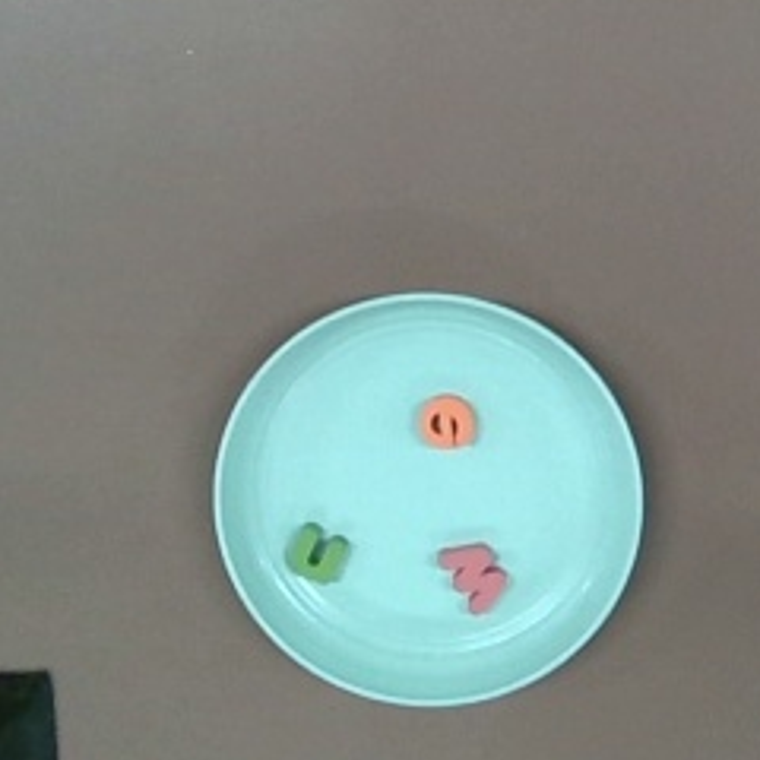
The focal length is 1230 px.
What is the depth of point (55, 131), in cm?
57.5
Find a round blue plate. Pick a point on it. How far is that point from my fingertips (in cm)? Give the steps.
Where the fingertips would meet: pixel (427, 707), depth ≈ 16.4 cm
Round blue plate: pixel (321, 448), depth ≈ 58.3 cm
Forward = object depth − fingertip depth = 58.3 − 16.4 = 41.9 cm
Right of the fingertips ≈ -7.8 cm
Down from the fingertips ≈ 2.9 cm
Distance = √(forward² + right² + down²) = √(41.9² + (-7.8)² + 2.9²) = 42.7 cm
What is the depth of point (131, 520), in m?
0.599
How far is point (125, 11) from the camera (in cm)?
56.6
